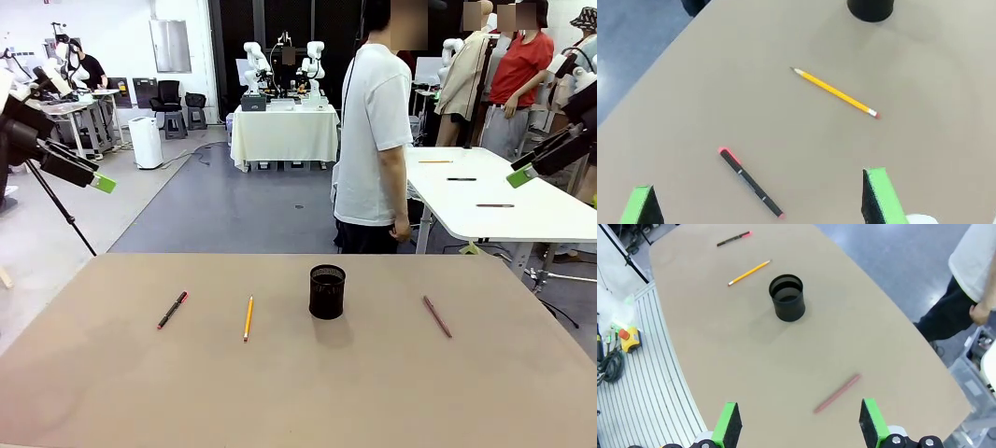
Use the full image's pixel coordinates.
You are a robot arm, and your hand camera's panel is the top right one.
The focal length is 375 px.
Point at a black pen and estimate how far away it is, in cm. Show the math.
Location: (751, 182)
Edge pixels: (721, 148), (782, 215)
Size in the image = √((782 − 721)² + (215 − 148)²) = 91 px
Actual size ≈ 13.2 cm
Distance = focal length × actual size ÷ size in the image = 375 × 13.2 ÷ 91 = 54.4 cm
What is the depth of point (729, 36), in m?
0.645
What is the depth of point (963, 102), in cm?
52.8
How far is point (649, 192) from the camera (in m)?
0.132
